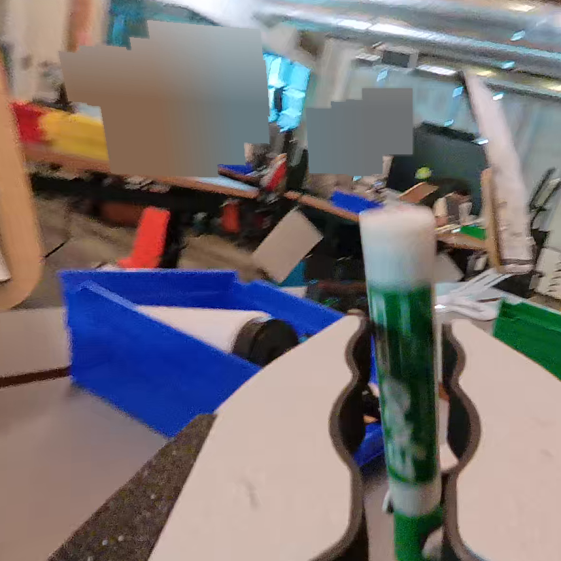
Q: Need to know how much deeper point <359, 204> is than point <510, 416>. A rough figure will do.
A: I'd say 344 centimetres.
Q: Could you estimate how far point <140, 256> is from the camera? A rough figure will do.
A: It's about 373 centimetres away.
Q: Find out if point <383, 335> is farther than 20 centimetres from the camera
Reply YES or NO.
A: NO
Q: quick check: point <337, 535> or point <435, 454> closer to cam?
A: The nearer one is point <337, 535>.
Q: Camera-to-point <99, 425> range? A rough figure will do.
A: 47 centimetres, roughly.
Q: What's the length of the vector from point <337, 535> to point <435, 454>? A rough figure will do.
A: The distance is about 9 centimetres.
